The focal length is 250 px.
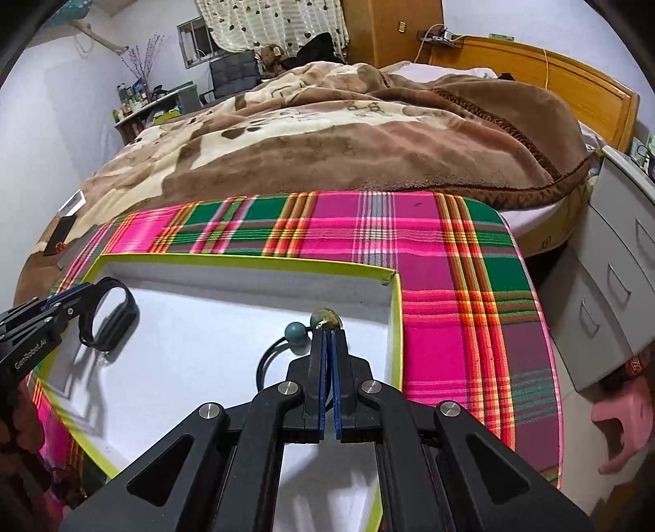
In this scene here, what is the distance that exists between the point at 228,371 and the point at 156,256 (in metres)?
0.109

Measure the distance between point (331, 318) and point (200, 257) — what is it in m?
0.098

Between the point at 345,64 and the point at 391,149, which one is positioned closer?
the point at 391,149

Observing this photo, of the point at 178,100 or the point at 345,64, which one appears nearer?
the point at 178,100

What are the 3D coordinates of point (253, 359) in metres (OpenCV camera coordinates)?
(-0.042, 0.050, 0.137)

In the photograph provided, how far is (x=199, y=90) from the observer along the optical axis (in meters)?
1.685

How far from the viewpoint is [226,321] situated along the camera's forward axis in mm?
156

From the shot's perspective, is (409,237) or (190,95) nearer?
(409,237)

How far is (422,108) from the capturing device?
0.588 meters

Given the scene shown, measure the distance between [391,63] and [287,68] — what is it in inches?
34.47

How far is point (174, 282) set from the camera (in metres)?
0.175

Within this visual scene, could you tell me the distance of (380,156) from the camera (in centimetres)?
40.5

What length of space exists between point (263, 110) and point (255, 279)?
88.7 centimetres

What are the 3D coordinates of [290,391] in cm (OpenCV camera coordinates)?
(-1.1, 3.8, 7.4)

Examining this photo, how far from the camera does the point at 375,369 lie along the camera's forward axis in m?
0.127

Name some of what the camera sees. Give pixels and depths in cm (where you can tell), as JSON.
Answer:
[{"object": "brass charm", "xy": [325, 318], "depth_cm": 13.1}, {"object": "teal bead", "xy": [295, 332], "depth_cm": 13.6}, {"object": "black cord necklace", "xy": [266, 360]}]

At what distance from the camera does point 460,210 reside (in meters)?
0.202

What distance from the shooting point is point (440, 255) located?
0.173 m
